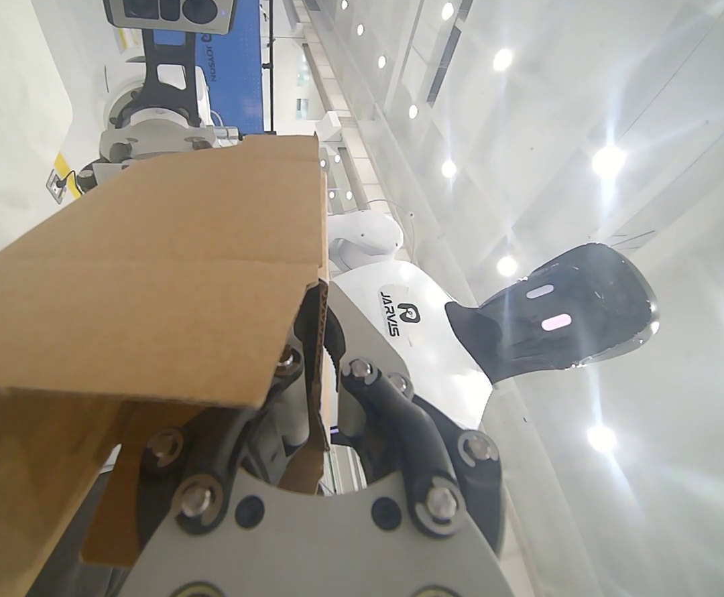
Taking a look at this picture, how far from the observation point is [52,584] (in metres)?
0.33

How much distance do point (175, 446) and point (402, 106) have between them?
7108mm

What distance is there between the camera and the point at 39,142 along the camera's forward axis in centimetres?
39.9

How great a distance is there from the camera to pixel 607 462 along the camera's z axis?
372.7 centimetres

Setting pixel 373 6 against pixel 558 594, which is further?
pixel 373 6

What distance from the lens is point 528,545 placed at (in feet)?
14.42

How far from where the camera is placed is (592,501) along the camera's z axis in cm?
383.9

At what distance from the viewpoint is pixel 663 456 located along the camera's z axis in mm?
3251

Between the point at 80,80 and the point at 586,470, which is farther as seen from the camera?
the point at 586,470

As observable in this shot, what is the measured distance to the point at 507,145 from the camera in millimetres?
4717

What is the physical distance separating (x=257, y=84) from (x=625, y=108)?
3.89 meters

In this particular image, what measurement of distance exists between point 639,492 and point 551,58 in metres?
5.07

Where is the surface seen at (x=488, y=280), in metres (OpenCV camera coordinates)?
(1.869, -0.272, 5.004)

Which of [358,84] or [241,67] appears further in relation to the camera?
[358,84]

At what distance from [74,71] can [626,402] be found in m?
5.37

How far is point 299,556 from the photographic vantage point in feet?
0.17

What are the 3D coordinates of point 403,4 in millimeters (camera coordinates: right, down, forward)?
(776, -5182, 5371)
